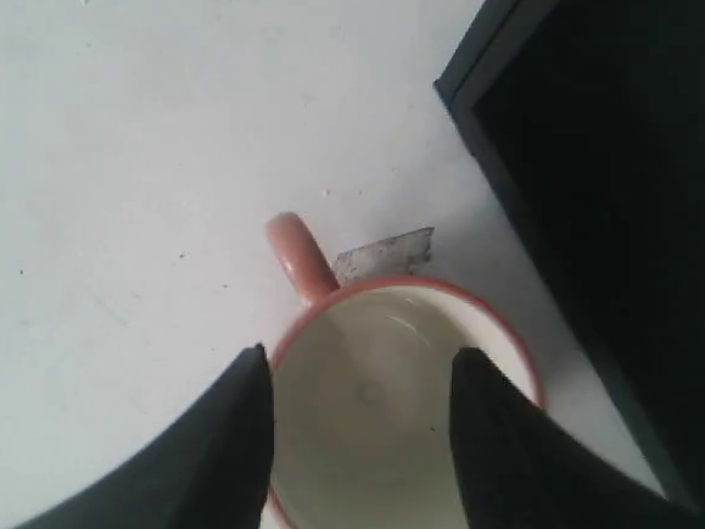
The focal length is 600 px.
- Ignoring left-right and up-down, how far ahead of the fingers along the tool axis is the small pale scrap at column 398, row 254?
(A) 6in
(B) 11in
- A
- To grab the small pale scrap at column 398, row 254, do I steer left or right?
(A) left
(B) right
- B
